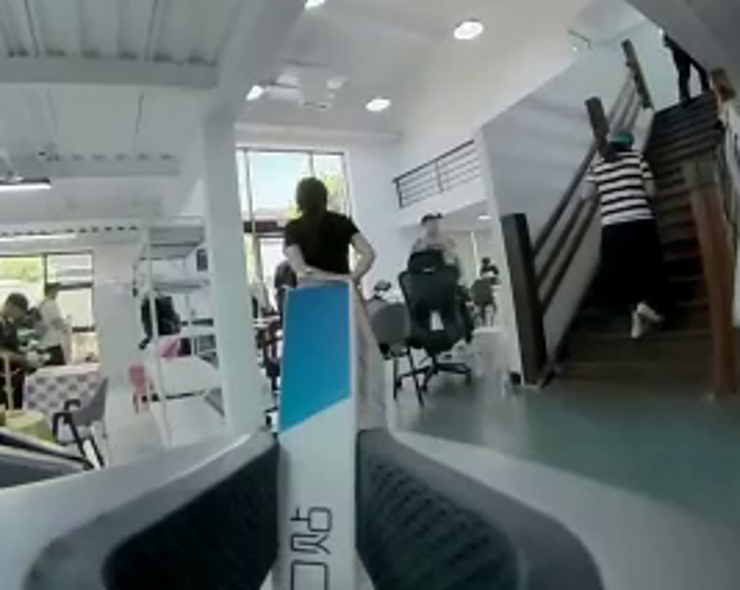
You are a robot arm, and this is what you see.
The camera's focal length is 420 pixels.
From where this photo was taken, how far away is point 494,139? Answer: About 3.41 metres
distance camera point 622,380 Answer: About 2.86 metres
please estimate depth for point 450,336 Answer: About 3.73 metres
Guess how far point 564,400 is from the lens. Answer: About 2.79 metres
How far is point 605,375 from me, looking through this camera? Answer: About 2.98 metres
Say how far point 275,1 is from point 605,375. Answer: About 3.27 metres
